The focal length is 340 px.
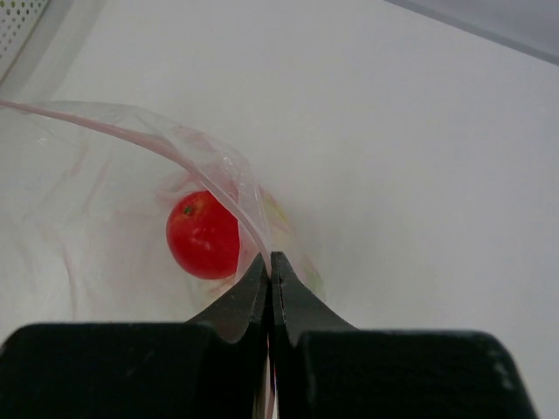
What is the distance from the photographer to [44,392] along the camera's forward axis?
0.03 m

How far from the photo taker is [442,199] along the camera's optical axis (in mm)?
437

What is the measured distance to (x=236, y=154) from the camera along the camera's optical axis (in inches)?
16.85

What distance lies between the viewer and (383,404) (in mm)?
30

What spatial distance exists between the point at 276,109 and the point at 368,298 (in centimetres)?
26.3

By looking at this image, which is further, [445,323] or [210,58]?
[210,58]

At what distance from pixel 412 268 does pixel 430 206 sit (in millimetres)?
84

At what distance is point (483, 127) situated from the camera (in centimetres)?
47.0

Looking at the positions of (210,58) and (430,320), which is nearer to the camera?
(430,320)

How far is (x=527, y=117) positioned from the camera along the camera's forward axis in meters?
0.48

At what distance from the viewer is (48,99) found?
0.43 metres

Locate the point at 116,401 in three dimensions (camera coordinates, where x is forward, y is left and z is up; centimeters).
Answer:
(2.9, 1.4, -1.6)

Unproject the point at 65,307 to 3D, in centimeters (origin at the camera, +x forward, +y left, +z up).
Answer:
(37.0, 23.4, -10.4)

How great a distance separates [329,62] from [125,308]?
0.41 meters

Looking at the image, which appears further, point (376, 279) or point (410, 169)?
point (410, 169)

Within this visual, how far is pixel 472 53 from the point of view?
50.1cm

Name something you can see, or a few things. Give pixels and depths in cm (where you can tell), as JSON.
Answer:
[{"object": "clear zip-top bag", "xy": [105, 192]}, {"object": "red tomato", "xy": [203, 234], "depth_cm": 28.2}]

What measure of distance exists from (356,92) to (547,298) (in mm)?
355
